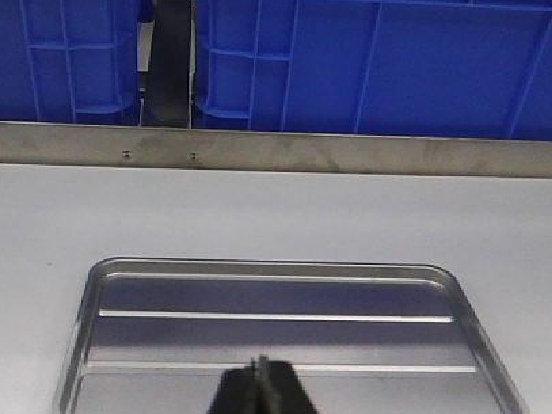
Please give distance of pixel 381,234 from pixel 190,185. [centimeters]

16.1 centimeters

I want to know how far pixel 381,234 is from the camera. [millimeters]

510 millimeters

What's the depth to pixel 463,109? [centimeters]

58.9 centimeters

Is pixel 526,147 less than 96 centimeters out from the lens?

yes

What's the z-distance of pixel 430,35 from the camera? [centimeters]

54.4 centimeters

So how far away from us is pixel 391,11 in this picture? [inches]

20.8 inches

